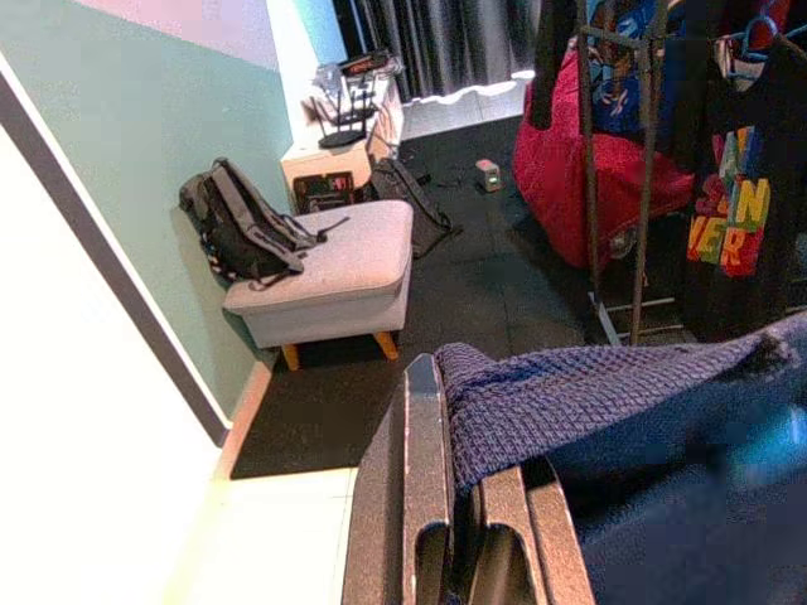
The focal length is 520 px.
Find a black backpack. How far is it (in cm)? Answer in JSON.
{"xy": [241, 232], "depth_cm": 126.6}
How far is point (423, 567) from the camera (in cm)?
6.0
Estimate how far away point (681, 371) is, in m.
0.077
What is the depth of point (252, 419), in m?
1.378
